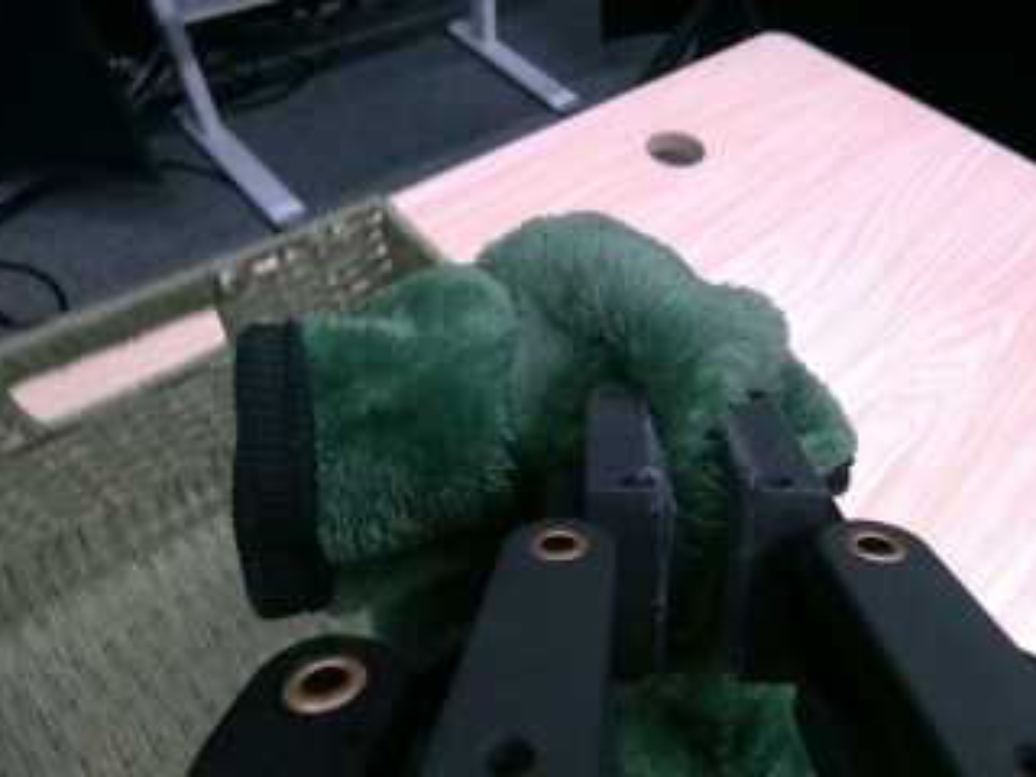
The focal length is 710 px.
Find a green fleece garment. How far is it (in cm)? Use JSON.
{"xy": [574, 354], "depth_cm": 11.6}
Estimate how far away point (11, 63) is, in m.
1.15
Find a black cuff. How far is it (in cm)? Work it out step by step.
Pixel: (270, 471)
Edge pixels: (233, 475), (317, 465)
Size in the image = sqrt((317 - 233)^2 + (475 - 465)^2) = 85 px
Actual size: about 1.2 cm
Distance = focal length * actual size / size in the image = 710 * 1.2 / 85 = 10.0 cm
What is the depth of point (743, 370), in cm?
10.3
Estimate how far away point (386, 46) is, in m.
1.89
